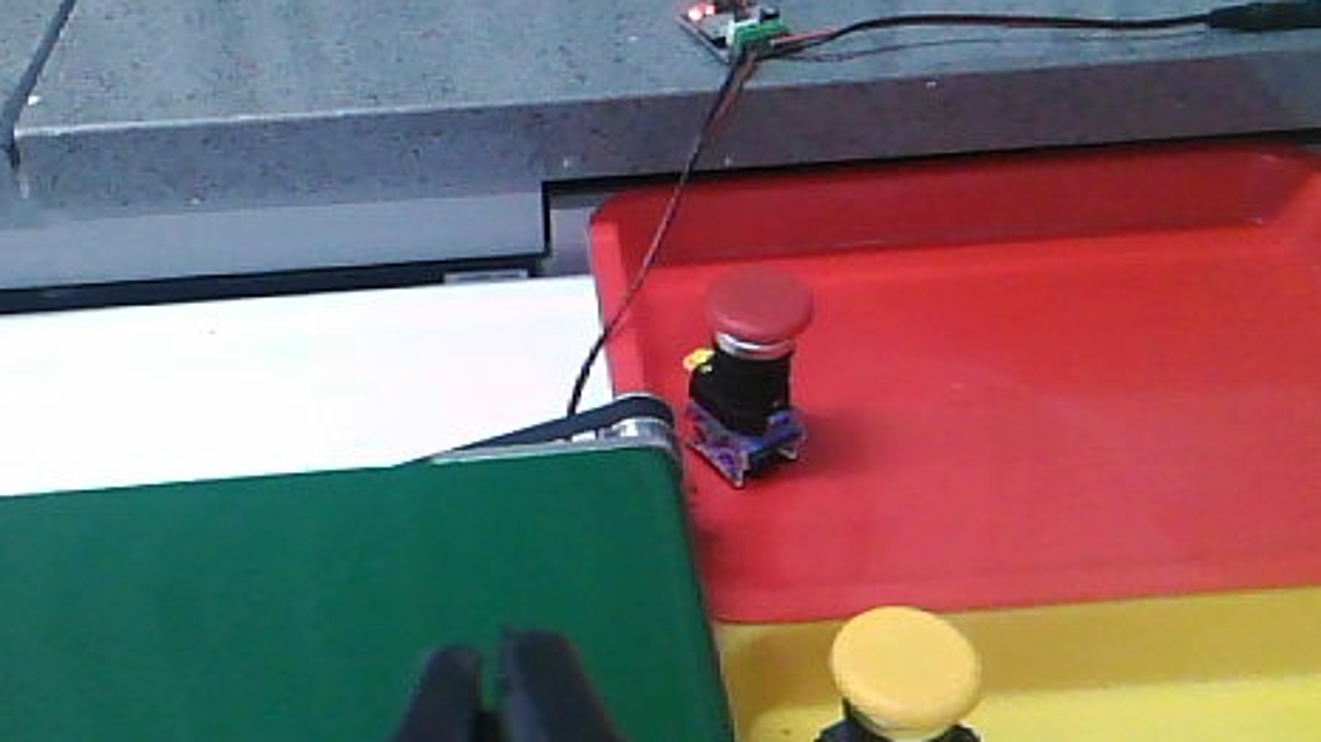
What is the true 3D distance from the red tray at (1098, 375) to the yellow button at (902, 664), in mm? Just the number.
245
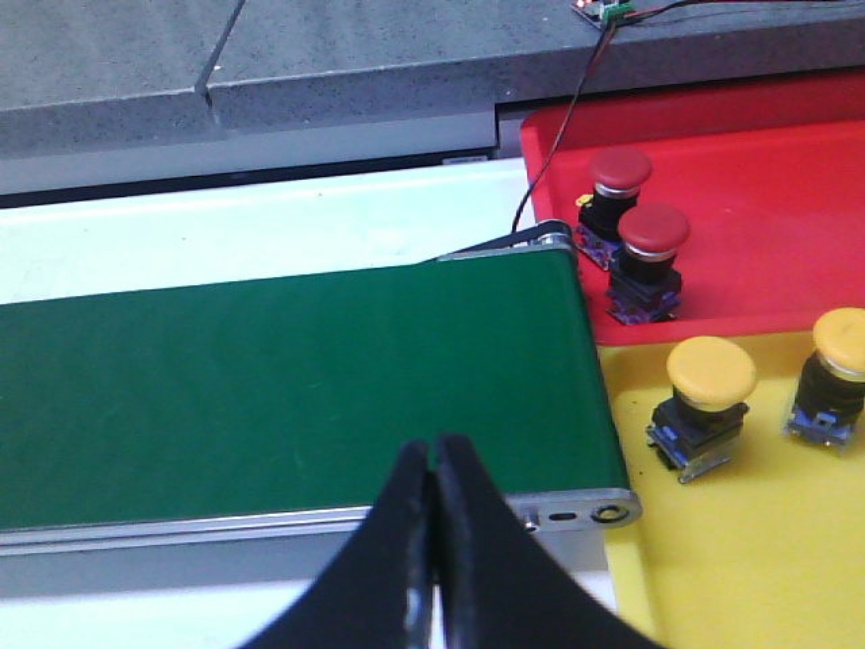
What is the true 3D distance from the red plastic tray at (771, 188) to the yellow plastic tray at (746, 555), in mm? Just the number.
283
